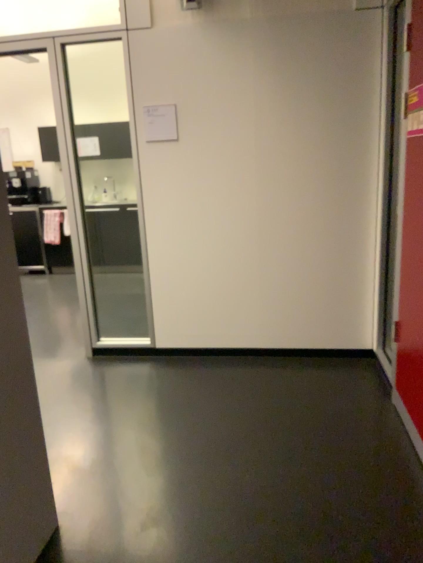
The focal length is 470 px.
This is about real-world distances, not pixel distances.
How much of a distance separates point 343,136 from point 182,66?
1069mm

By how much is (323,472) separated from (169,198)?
6.19 ft

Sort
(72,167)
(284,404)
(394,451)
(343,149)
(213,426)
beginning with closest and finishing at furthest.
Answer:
(394,451)
(213,426)
(284,404)
(343,149)
(72,167)

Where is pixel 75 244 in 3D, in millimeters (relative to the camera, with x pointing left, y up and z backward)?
(929, 214, -3246)

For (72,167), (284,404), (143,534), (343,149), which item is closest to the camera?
(143,534)

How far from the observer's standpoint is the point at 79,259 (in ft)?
10.8

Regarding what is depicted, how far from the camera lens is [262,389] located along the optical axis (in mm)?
2869

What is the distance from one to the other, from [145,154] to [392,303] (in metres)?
1.81

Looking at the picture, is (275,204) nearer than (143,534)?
No

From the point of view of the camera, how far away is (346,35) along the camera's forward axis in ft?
8.97

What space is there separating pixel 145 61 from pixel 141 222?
39.1 inches

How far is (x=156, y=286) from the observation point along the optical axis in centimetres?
326

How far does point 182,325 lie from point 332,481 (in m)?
1.59

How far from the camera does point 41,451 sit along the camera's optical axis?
177cm

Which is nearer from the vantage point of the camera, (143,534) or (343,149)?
(143,534)

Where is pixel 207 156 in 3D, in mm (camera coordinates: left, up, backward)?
(22, 758, -3012)

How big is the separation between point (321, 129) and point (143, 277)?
4.93ft

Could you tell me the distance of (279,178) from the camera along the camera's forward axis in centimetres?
298

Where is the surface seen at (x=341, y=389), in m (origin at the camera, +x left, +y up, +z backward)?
(-0.78, -0.68, -2.82)

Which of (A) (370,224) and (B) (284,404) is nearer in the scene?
(B) (284,404)

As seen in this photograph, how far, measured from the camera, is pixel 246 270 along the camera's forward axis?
316cm

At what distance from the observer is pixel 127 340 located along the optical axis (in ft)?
11.3

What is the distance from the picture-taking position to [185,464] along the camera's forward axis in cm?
216
